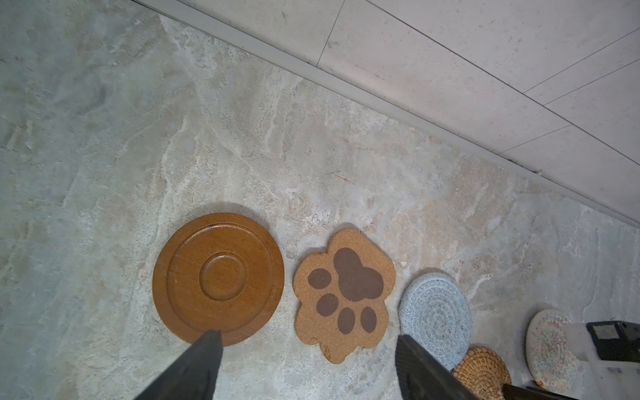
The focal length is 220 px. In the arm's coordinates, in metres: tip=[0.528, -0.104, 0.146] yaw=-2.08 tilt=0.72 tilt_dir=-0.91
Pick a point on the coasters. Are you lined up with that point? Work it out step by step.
Coasters: pixel (217, 278)
Where the gripper would land, going straight down: (269, 290)
Gap right in the image ~ -0.046 m
Gap up in the image ~ 0.012 m
Image right, in the arm's axes = (cos(yaw), sin(yaw)) = (cos(-2.08), sin(-2.08)) = (-0.487, -0.873)
Image up, in the arm's axes = (-sin(yaw), cos(yaw)) = (0.873, -0.487)
Move = gap right * image right + gap up * image up = -0.046 * (-0.487, -0.873) + 0.012 * (0.873, -0.487) = (0.033, 0.034) m
Target = tip + move = (0.528, -0.104) + (0.033, 0.034) = (0.561, -0.070) m
Distance to move = sqrt(0.033**2 + 0.034**2) = 0.047 m
Lined up (within 0.02 m)? 0.047 >= 0.02, so no
